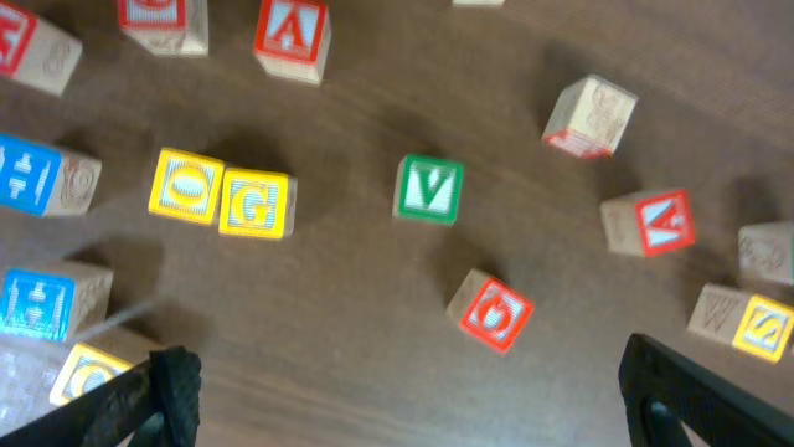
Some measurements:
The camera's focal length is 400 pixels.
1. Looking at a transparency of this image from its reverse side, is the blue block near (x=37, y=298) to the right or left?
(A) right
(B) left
A
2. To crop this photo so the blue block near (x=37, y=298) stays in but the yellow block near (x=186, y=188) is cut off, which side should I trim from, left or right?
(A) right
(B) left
A
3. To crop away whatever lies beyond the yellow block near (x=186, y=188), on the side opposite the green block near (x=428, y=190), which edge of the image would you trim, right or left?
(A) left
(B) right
A
